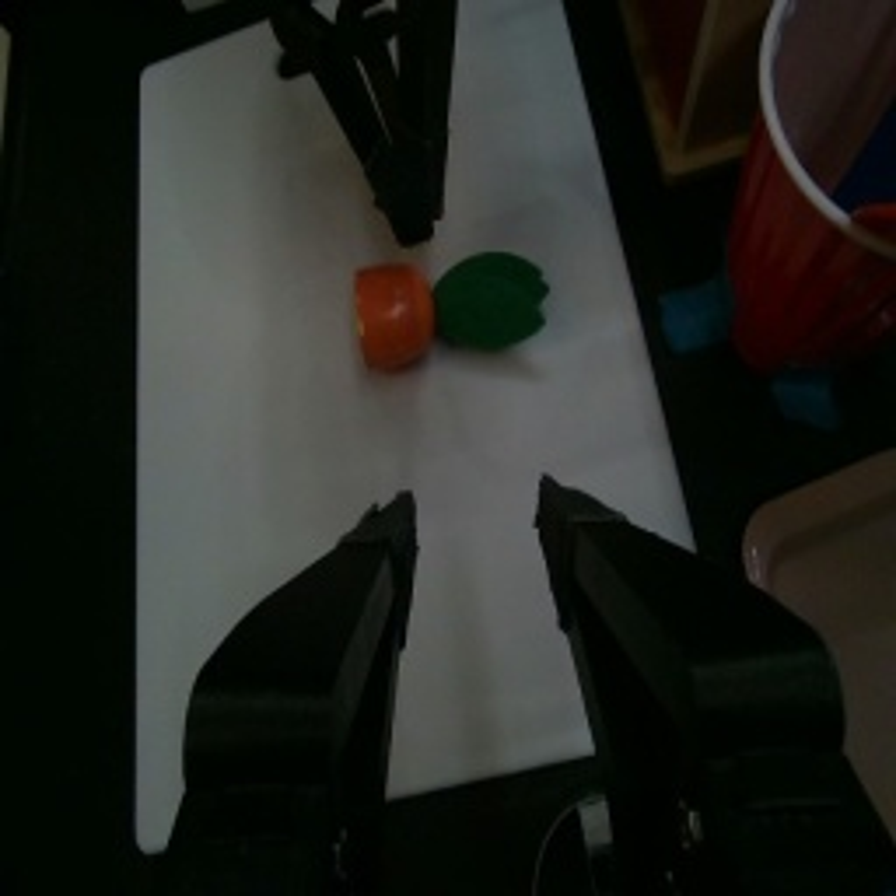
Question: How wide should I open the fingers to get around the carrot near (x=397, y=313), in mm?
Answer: Approximately 35 millimetres

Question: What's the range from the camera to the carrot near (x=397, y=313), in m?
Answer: Approximately 0.263 metres

